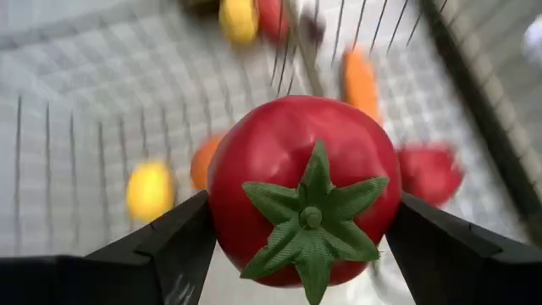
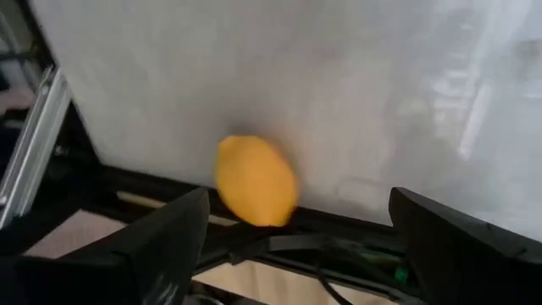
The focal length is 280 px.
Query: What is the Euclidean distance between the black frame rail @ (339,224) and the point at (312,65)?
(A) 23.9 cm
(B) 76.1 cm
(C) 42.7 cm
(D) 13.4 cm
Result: D
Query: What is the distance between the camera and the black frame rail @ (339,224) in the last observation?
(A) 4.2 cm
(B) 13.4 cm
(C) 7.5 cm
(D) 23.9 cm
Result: D
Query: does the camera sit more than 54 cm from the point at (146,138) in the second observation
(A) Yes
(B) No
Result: B
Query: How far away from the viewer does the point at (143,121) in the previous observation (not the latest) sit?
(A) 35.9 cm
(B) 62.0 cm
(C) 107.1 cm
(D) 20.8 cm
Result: A
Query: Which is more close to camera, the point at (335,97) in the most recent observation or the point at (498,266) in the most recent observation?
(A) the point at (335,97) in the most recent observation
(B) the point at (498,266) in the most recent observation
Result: B
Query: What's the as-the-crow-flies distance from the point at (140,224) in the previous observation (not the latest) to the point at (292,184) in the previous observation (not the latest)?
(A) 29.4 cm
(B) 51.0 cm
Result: A
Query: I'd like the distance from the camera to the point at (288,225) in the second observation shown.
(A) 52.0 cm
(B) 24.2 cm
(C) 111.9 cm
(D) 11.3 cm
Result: B
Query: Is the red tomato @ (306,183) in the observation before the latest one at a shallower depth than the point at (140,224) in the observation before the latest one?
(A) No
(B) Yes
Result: B
